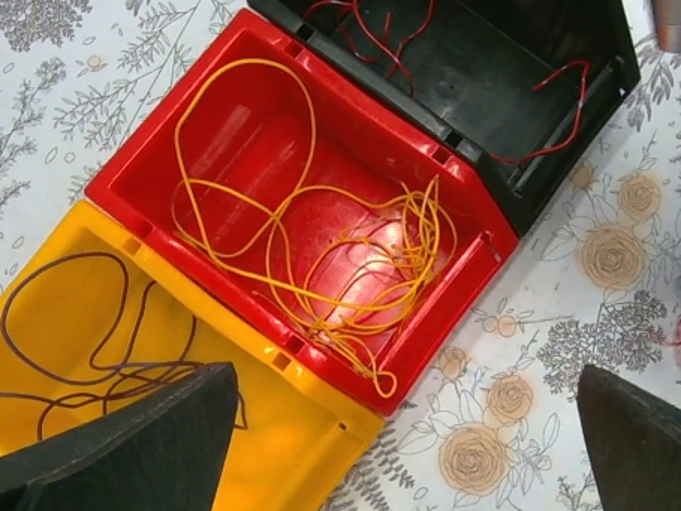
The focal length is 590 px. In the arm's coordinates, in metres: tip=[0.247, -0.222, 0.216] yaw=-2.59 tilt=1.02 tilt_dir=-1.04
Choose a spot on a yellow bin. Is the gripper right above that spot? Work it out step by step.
Yellow bin: pixel (273, 459)
Where the gripper would land: (399, 387)
Offset right in the picture ~ -0.071 m
Offset up in the picture ~ -0.041 m
Picture right, in the arm's axes = (cos(yaw), sin(yaw)) = (cos(-2.59), sin(-2.59)) = (-0.852, -0.524)
Picture up, in the arm's axes = (-sin(yaw), cos(yaw)) = (0.524, -0.852)
Move = offset right * picture right + offset up * picture up = -0.071 * (-0.852, -0.524) + (-0.041) * (0.524, -0.852) = (0.039, 0.072) m
New position = tip + move = (0.247, -0.222) + (0.039, 0.072) = (0.286, -0.150) m
Distance to move = sqrt(0.039**2 + 0.072**2) = 0.082 m
Lined up (within 0.02 m)? 0.082 >= 0.02, so no
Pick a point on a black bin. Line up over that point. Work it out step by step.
Black bin: pixel (523, 9)
Where the gripper would land: (399, 387)
Offset right in the picture ~ 0.069 m
Offset up in the picture ~ 0.215 m
Picture right, in the arm's axes = (cos(yaw), sin(yaw)) = (cos(-2.59), sin(-2.59)) = (-0.852, -0.524)
Picture up, in the arm's axes = (-sin(yaw), cos(yaw)) = (0.524, -0.852)
Move = offset right * picture right + offset up * picture up = 0.069 * (-0.852, -0.524) + 0.215 * (0.524, -0.852) = (0.054, -0.219) m
New position = tip + move = (0.247, -0.222) + (0.054, -0.219) = (0.301, -0.441) m
Distance to move = sqrt(0.054**2 + (-0.219)**2) = 0.226 m
Already lined up (within 0.02 m)? 0.226 >= 0.02, so no
